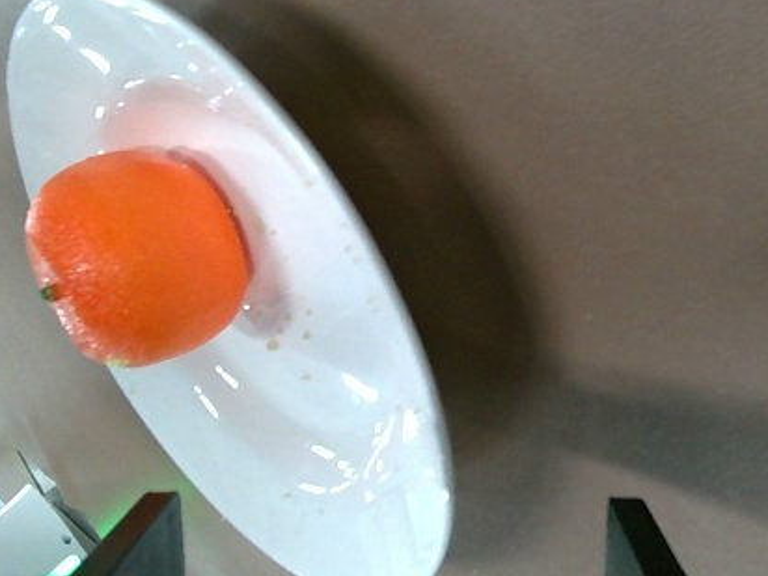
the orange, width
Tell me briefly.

roughly 2.4 in

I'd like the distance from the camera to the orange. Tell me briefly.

Estimated at 8.3 in.

